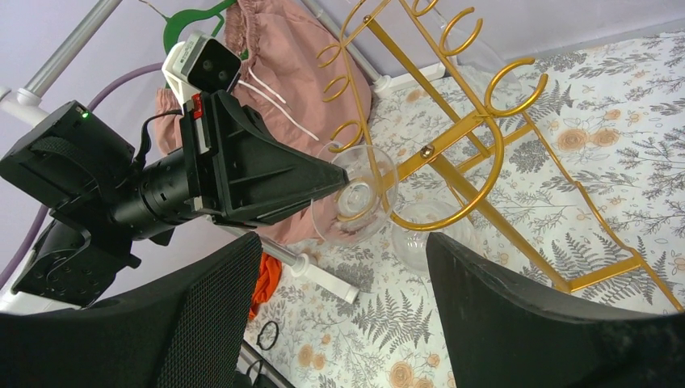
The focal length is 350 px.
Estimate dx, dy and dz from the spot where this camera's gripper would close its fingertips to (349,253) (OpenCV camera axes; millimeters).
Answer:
(8, 93, 557)

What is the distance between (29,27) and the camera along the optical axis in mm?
602

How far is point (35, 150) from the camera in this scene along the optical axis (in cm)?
23.5

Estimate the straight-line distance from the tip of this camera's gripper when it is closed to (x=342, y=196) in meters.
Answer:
0.09

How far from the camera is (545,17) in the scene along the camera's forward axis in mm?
584

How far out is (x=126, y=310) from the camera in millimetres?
69

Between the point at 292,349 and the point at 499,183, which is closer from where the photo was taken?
the point at 499,183

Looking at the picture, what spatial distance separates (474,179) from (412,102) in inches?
11.68

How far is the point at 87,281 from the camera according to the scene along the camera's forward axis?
0.29 meters

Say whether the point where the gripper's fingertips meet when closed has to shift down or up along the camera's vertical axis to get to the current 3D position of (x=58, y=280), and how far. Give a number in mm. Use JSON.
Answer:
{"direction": "down", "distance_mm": 49}

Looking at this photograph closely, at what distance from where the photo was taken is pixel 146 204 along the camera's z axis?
271 mm

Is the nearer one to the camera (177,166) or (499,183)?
(177,166)

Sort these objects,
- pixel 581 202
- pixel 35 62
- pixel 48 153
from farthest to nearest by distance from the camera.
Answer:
pixel 35 62 > pixel 581 202 > pixel 48 153

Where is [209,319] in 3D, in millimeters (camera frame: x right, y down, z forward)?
(-38, 34, 96)

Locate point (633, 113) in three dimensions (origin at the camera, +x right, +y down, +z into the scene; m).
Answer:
(0.390, -0.114, 0.468)

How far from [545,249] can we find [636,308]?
0.11 m

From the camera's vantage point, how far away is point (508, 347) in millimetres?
78

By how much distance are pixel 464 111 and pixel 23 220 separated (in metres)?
0.83

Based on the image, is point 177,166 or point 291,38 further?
point 291,38

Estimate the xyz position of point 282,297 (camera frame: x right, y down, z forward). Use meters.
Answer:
(-0.142, 0.223, 0.780)

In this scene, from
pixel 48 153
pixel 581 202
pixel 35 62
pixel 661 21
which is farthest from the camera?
pixel 35 62

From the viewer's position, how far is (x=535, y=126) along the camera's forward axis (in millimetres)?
547

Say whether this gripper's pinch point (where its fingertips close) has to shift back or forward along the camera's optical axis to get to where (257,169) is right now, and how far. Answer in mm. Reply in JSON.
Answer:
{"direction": "forward", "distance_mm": 104}

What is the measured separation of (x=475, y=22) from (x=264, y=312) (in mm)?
745

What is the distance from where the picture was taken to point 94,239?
0.893ft

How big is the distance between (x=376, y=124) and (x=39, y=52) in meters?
0.67

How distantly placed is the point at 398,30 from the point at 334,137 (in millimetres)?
264
